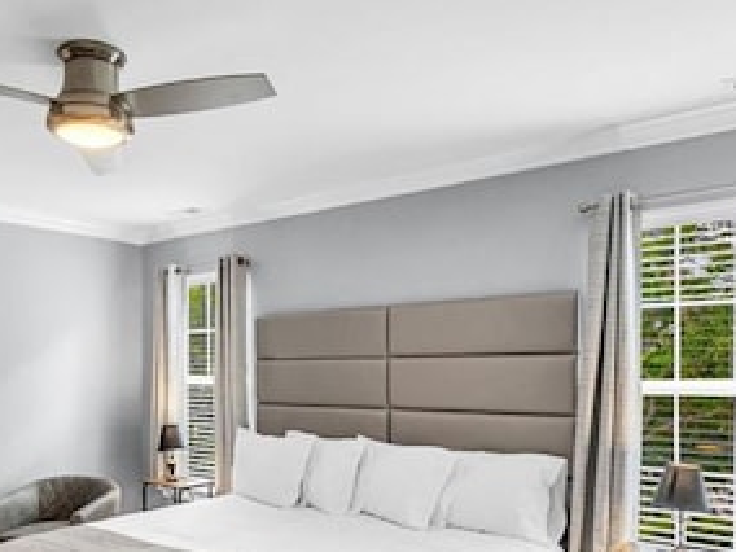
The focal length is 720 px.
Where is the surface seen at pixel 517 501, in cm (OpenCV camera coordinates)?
(69, 109, 349)

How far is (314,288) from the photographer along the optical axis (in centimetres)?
488

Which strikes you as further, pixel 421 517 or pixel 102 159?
pixel 421 517

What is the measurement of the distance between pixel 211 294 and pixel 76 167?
5.97 feet

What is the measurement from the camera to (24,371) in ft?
15.6

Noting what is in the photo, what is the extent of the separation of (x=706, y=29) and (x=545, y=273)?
4.77ft

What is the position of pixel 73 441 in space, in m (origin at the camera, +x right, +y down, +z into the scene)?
(-2.25, 1.26, 5.05)

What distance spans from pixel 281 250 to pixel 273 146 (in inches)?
53.0

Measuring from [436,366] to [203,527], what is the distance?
5.25 feet

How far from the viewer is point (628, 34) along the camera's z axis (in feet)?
9.41

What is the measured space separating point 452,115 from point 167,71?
1.36 meters

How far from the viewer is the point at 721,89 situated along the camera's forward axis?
135 inches

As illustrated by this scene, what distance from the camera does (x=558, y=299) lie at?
3.91m

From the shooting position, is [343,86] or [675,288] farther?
[675,288]

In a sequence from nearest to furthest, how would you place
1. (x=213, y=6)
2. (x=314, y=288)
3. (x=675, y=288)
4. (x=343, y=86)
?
(x=213, y=6), (x=343, y=86), (x=675, y=288), (x=314, y=288)

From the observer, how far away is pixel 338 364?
4.58 m

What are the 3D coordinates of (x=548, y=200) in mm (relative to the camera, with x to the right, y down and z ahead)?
(892, -360, 4091)

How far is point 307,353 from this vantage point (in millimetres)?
4735

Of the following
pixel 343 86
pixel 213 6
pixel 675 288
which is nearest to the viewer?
pixel 213 6

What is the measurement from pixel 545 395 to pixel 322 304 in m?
1.60

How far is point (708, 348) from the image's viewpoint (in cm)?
364

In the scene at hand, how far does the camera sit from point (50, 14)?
2.30 metres

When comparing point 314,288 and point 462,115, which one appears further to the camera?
point 314,288
